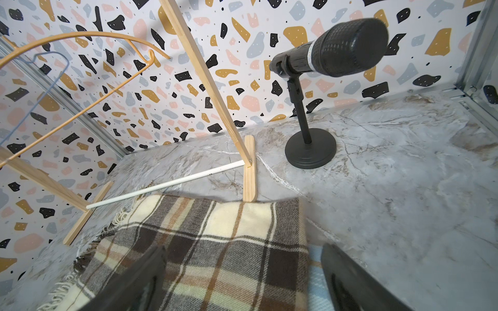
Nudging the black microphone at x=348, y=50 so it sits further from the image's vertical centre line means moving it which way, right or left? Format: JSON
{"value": "right"}

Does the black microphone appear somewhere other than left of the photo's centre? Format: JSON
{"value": "yes"}

